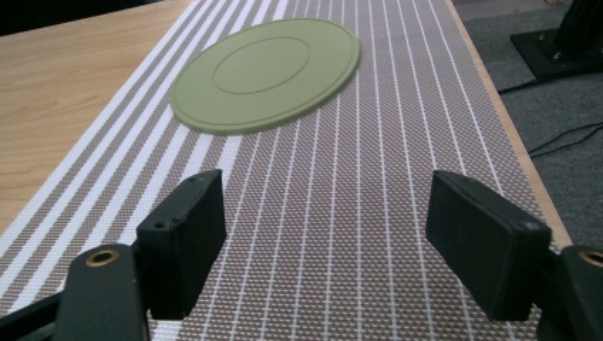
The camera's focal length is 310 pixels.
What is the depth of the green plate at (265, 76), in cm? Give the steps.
Actual size ~ 15.4 cm
Edges: (173, 111), (357, 42)
Size in pixels = sqrt((357 - 173)**2 + (111 - 42)**2) = 197 px
Distance = focal length * actual size / size in pixels = 310 * 15.4 / 197 = 24.2 cm
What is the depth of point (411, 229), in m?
0.138
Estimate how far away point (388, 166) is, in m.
0.163
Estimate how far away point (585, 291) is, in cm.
5.3
